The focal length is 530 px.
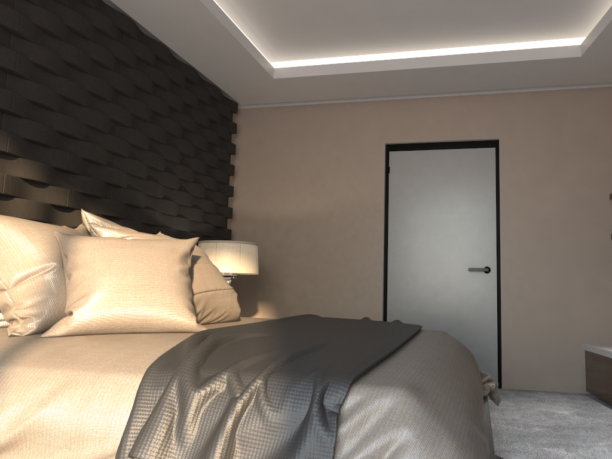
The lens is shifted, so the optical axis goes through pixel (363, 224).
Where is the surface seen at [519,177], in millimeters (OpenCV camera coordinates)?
(1321, -399, 4455)

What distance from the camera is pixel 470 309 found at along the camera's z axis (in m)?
4.47

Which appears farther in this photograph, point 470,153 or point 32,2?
point 470,153

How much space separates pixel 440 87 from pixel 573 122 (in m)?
1.15

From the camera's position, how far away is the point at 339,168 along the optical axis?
4820mm

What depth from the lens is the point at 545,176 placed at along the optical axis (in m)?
4.41

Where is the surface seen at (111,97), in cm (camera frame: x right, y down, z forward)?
(-156, -78, 325)

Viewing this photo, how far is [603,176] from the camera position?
4.31 m

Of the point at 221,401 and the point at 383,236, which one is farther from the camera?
the point at 383,236

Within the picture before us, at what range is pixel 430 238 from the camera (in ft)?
15.1

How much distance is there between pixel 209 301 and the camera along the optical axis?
2.26 meters

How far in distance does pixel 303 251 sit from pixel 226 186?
2.99 ft

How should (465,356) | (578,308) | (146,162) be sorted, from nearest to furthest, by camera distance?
(465,356), (146,162), (578,308)

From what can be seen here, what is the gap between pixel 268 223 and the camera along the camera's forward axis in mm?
4908

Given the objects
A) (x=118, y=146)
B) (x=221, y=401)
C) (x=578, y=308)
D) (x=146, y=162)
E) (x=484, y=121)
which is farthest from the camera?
(x=484, y=121)

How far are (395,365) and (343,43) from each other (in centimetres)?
319

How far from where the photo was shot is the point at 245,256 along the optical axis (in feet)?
12.3

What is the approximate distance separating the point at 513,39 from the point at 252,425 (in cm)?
362

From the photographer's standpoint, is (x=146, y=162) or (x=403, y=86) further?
(x=403, y=86)

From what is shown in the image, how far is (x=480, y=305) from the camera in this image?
4.45m

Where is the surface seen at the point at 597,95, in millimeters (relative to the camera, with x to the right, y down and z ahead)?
(1958, -1073, 4395)

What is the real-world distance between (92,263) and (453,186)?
3307mm

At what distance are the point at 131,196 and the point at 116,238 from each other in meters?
1.56
